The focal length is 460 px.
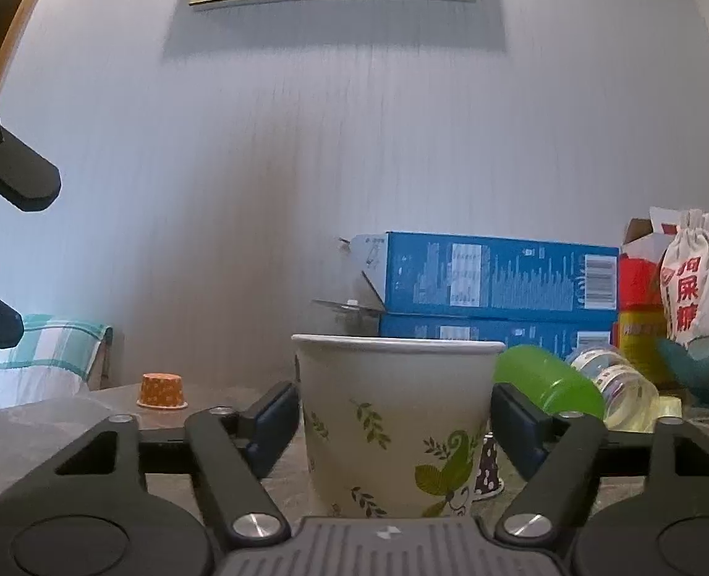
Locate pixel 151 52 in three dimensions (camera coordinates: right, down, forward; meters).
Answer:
(-0.505, -0.561, 0.933)

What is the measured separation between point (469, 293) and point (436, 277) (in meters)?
0.046

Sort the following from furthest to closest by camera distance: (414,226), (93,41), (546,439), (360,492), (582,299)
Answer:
(93,41) → (414,226) → (582,299) → (360,492) → (546,439)

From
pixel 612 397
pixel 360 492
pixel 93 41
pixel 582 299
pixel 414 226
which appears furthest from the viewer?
pixel 93 41

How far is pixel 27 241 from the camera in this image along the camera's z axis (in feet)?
3.000

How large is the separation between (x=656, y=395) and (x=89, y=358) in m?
0.875

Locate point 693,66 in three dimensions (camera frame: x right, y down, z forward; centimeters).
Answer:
(84.3, -56.6, 82.6)

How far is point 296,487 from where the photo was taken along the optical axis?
21.9 cm

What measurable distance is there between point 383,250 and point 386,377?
0.469 meters

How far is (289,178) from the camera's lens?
873mm

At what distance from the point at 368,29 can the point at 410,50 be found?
111 mm

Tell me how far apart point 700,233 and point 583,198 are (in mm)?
387

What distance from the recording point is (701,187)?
801 millimetres

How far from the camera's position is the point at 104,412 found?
33.5cm

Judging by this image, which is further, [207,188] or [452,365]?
[207,188]

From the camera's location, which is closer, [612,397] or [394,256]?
[612,397]

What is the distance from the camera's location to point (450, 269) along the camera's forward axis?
564 mm

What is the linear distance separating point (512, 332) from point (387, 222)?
14.68 inches

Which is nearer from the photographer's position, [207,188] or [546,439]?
[546,439]

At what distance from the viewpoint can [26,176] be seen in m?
0.105

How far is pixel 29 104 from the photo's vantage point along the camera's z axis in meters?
0.960

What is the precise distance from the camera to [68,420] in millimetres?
286

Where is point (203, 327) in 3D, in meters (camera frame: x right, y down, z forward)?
(-0.292, 0.075, 0.855)
